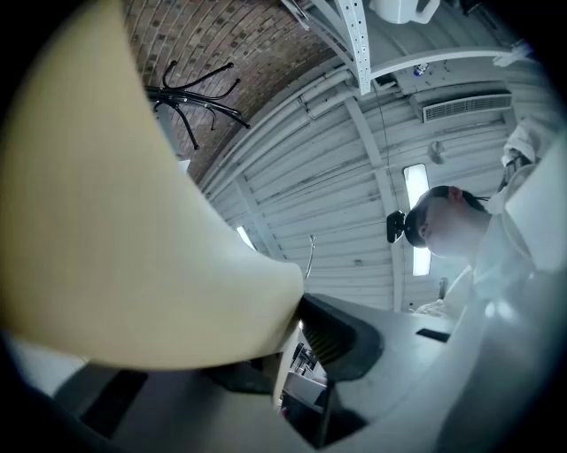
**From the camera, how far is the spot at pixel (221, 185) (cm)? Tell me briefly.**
Relative to the camera, the spot at pixel (221, 185) sits at a depth of 209.0 cm.

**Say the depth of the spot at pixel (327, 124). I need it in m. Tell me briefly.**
The spot at pixel (327, 124) appears at a camera distance of 1.343 m.

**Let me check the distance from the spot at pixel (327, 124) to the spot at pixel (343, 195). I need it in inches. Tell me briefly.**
distance from the spot at pixel (327, 124) to the spot at pixel (343, 195) is roughly 36.6 in

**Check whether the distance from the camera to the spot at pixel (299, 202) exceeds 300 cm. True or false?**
false

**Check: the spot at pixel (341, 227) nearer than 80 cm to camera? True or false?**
false

